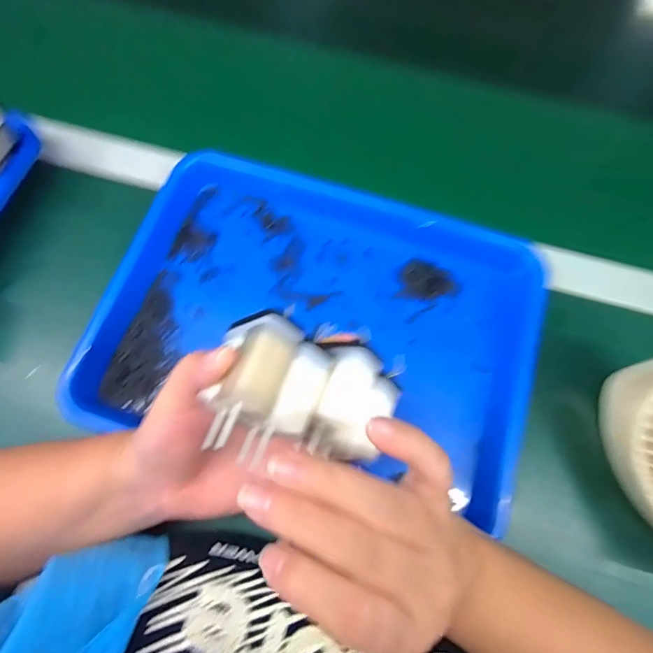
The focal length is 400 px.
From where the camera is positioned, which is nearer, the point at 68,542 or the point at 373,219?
the point at 68,542

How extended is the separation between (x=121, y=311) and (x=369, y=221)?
0.224 metres

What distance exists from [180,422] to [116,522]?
0.266 feet

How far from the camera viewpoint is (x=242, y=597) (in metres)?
0.206

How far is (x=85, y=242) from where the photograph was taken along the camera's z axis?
0.395 metres

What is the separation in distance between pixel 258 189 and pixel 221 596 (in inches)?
12.39

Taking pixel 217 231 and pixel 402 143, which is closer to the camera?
pixel 217 231

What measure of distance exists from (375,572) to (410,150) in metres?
0.570

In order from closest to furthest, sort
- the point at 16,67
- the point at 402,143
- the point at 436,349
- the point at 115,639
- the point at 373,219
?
the point at 115,639, the point at 436,349, the point at 373,219, the point at 402,143, the point at 16,67

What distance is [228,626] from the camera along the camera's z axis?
194mm

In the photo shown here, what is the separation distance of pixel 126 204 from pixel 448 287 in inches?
12.78

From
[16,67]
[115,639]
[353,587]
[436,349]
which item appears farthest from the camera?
[16,67]

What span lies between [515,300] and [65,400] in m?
0.354

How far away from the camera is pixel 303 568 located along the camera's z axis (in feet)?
0.467

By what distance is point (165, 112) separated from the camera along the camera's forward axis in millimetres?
828

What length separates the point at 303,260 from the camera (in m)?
0.355

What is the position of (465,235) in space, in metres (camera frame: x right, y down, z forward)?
(0.123, -0.081, 0.357)

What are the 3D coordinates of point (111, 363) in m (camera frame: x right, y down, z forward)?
(-0.171, 0.029, 0.320)

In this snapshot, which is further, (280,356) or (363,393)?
(363,393)

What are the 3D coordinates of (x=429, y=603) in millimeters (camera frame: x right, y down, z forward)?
(39, 105, 152)

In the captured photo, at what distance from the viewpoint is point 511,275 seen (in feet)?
1.102

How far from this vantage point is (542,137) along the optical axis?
522 millimetres

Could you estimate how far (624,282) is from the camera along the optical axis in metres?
0.432
